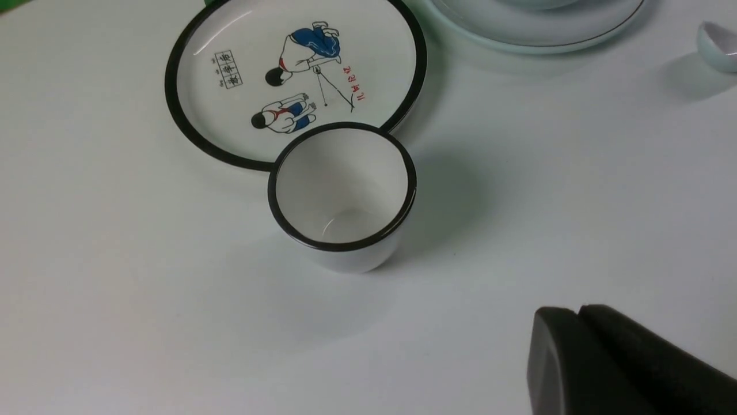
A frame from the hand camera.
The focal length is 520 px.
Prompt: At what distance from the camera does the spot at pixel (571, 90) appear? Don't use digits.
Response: fifteen inches

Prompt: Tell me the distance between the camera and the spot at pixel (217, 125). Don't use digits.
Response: fifteen inches

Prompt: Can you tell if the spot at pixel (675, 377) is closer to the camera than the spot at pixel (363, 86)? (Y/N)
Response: Y

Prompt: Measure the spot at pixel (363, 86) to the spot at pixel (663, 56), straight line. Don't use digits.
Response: nine inches

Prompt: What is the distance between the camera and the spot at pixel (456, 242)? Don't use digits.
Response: thirteen inches

